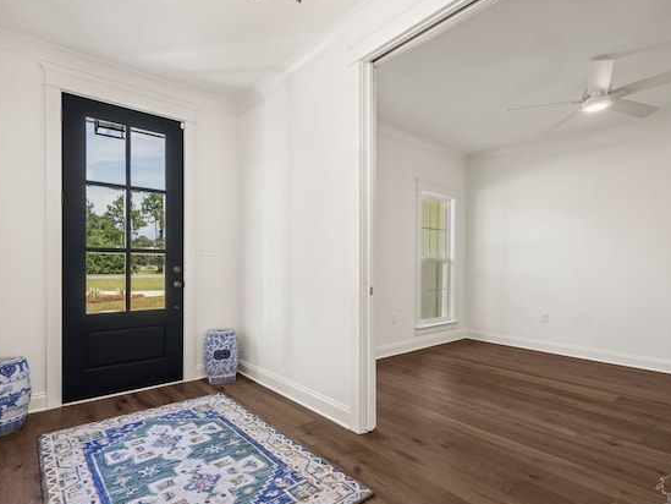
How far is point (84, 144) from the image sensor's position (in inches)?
118

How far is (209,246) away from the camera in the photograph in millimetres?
3631

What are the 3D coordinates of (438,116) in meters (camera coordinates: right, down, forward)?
(1.16, -1.53, 4.22)

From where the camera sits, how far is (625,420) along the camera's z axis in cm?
272

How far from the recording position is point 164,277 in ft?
11.0

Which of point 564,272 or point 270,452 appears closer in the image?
point 270,452

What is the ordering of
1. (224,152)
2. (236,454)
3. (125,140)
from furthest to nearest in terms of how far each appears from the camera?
(224,152), (125,140), (236,454)

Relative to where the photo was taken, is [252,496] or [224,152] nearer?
[252,496]

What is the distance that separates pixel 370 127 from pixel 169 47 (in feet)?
5.68

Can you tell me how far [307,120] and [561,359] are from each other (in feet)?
13.4

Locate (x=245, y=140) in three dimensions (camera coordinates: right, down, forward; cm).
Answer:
(-91, -113, 374)

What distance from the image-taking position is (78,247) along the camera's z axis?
2.93 metres

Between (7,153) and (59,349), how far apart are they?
1491 mm

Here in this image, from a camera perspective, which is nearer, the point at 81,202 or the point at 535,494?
the point at 535,494

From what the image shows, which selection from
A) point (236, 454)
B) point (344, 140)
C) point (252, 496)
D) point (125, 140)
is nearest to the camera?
point (252, 496)

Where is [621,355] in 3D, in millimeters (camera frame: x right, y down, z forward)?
(3265, 1181, 4231)

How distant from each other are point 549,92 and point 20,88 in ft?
14.7

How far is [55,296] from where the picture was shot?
9.26ft

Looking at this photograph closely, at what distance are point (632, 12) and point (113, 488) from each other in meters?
4.11

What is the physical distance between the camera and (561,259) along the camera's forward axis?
474 centimetres

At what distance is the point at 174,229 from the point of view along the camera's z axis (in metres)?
3.42

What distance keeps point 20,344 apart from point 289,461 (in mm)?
2199

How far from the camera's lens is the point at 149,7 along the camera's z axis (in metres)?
2.41
